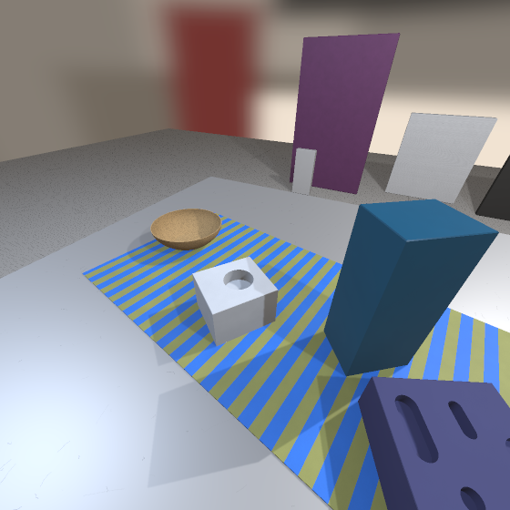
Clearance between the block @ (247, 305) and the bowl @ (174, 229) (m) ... 0.108 metres
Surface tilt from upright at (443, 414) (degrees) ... 90 degrees
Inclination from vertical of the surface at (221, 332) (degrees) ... 0 degrees
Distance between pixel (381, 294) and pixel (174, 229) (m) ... 0.440 metres
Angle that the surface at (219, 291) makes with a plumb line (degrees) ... 90 degrees
